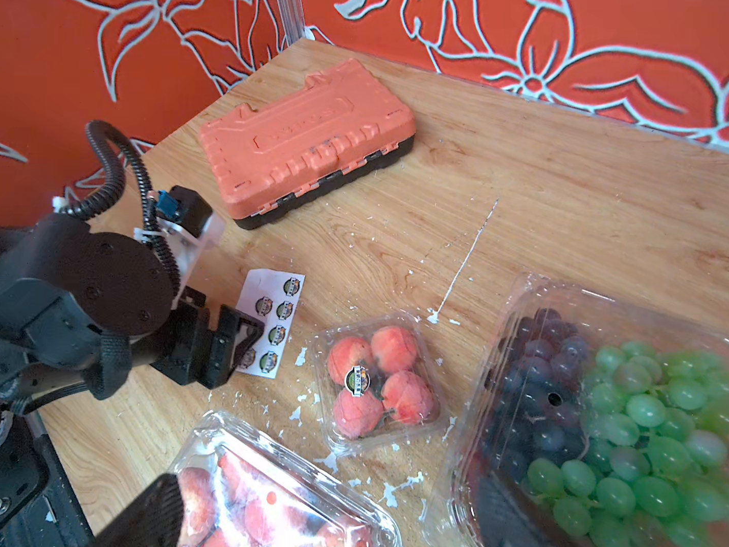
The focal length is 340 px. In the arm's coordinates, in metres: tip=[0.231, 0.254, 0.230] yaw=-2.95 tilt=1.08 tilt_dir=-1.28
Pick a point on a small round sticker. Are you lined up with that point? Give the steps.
Small round sticker: at (268, 360)
Going straight down, the gripper lands at: (377, 526)
Offset right in the picture ≈ -0.108 m
Offset up in the picture ≈ 0.140 m
Picture right, in the arm's axes = (cos(yaw), sin(yaw)) = (cos(-2.95), sin(-2.95)) = (-0.982, -0.190)
Picture up, in the arm's axes = (-sin(yaw), cos(yaw)) = (0.190, -0.982)
Move = offset right · picture right + offset up · picture up = -0.108 · (-0.982, -0.190) + 0.140 · (0.190, -0.982) = (0.133, -0.117) m
New position = tip + move = (0.231, 0.254) + (0.133, -0.117) = (0.364, 0.137) m
Distance to move = √(0.133² + (-0.117)²) = 0.177 m
Lined up (within 0.02 m)? 0.177 ≥ 0.02, so no
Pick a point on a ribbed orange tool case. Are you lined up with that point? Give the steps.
Ribbed orange tool case: at (285, 152)
Going straight down, the gripper lands at: (377, 526)
Offset right in the picture ≈ -0.090 m
Offset up in the picture ≈ 0.381 m
Picture right, in the arm's axes = (cos(yaw), sin(yaw)) = (cos(-2.95), sin(-2.95)) = (-0.982, -0.190)
Picture up, in the arm's axes = (-sin(yaw), cos(yaw)) = (0.190, -0.982)
Move = offset right · picture right + offset up · picture up = -0.090 · (-0.982, -0.190) + 0.381 · (0.190, -0.982) = (0.161, -0.357) m
New position = tip + move = (0.231, 0.254) + (0.161, -0.357) = (0.392, -0.103) m
Distance to move = √(0.161² + (-0.357)²) = 0.392 m
Lined up (within 0.02 m)? 0.392 ≥ 0.02, so no
